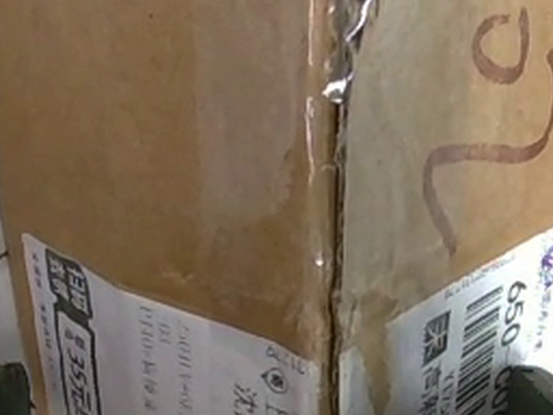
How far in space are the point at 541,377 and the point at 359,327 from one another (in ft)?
0.14

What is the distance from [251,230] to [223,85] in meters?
0.02

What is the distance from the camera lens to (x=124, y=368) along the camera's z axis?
0.13 m

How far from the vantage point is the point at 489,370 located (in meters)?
0.14

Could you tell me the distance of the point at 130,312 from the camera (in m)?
0.12

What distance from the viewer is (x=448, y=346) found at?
0.404 ft

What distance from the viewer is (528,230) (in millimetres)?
133

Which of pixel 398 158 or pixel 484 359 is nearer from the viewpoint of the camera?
pixel 398 158

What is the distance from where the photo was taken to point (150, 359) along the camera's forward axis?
12.4 cm

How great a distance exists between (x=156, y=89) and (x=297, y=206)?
0.02 m

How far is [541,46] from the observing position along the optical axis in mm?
122

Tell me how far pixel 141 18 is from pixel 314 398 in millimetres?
51

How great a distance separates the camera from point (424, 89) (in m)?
0.10

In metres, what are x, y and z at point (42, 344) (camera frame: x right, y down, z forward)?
(-0.041, 0.024, 0.146)

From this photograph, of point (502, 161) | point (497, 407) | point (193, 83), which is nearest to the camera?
point (193, 83)

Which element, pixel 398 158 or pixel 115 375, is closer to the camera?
pixel 398 158

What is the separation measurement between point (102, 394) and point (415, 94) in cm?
7.1

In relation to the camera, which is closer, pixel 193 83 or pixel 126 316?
pixel 193 83

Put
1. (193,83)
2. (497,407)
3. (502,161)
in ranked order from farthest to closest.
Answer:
(497,407) → (502,161) → (193,83)

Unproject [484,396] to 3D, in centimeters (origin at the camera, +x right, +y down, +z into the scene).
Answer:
(3.4, 3.1, 13.7)

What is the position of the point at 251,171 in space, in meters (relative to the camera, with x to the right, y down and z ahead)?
(-0.003, -0.004, 0.098)

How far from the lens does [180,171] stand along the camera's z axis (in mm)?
106
